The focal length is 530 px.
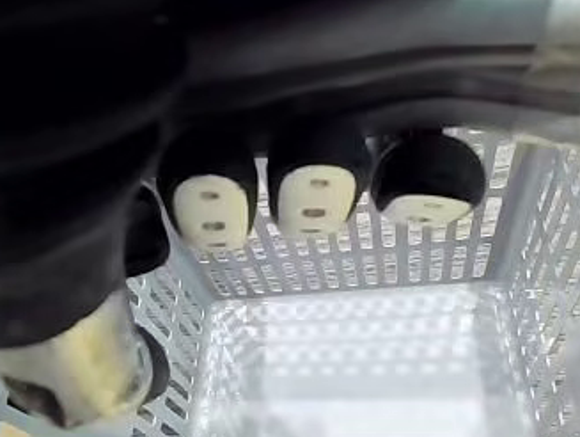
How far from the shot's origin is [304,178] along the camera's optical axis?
3.53 inches

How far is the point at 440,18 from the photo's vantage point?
0.071 m

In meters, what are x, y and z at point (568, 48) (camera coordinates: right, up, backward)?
(0.033, 0.020, -0.071)

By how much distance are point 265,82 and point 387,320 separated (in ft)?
1.137

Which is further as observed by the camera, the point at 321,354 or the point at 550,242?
the point at 321,354

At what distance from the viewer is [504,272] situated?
373 mm

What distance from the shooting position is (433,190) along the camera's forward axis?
3.75 inches

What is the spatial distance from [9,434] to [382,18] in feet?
0.722

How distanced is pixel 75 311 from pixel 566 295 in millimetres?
251

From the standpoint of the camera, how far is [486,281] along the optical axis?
1.314ft

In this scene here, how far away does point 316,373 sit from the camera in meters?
0.390

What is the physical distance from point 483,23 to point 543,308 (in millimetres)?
260

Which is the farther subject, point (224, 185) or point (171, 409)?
point (171, 409)

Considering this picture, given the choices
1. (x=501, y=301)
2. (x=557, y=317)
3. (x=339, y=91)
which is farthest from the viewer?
(x=501, y=301)

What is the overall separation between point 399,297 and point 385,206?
0.321m

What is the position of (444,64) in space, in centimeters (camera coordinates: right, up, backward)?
(1.9, 1.9, -7.4)

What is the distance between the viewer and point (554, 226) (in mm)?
279

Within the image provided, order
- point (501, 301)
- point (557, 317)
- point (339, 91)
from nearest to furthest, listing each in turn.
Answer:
1. point (339, 91)
2. point (557, 317)
3. point (501, 301)

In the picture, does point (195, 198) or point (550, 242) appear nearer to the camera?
point (195, 198)

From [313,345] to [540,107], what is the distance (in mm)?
345

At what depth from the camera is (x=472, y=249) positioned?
371mm

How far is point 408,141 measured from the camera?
0.095 metres

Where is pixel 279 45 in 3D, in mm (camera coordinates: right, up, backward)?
(-2, 23, -74)
